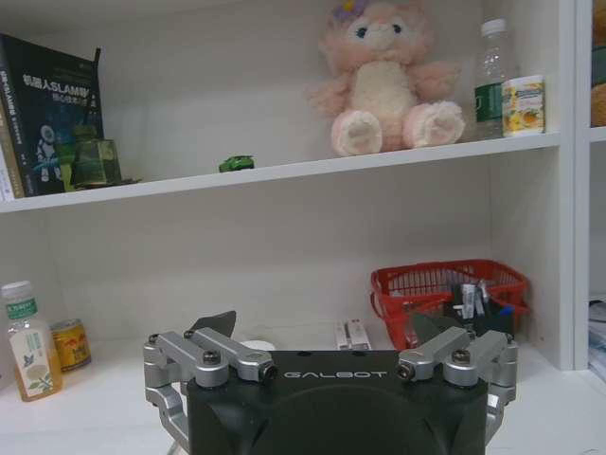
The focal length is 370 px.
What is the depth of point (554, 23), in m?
0.476
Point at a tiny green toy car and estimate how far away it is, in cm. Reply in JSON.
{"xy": [237, 163], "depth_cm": 57.7}
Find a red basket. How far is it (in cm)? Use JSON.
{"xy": [396, 282], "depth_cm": 77.4}
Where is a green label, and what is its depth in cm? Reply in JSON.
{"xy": [489, 95], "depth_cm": 57.3}
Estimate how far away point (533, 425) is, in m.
0.449
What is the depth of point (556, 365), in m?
0.554
